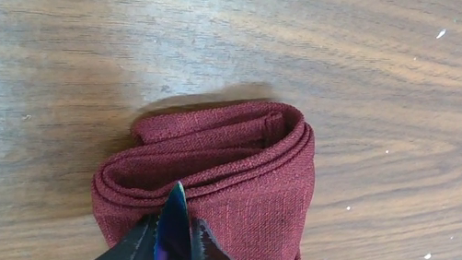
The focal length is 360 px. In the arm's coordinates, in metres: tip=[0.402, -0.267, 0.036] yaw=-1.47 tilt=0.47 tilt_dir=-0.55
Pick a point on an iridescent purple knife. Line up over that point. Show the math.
Iridescent purple knife: at (173, 231)
Spot straight below the gripper: (172, 224)
Error right in the image ≈ -0.003 m
Error up in the image ≈ 0.008 m
Image right, in the arm's axes = (cos(yaw), sin(yaw)) = (cos(-1.47), sin(-1.47)) = (0.101, -0.995)
Image up, in the arm's axes = (-sin(yaw), cos(yaw)) = (0.995, 0.101)
Move = error right × image right + error up × image up = -0.003 × (0.101, -0.995) + 0.008 × (0.995, 0.101) = (0.008, 0.004) m
Goal = tip + move = (0.402, -0.267) + (0.008, 0.004) = (0.410, -0.263) m
Length of the move = √(0.008² + 0.004²) = 0.009 m
Already lined up (within 0.02 m)? 0.009 < 0.02, so yes
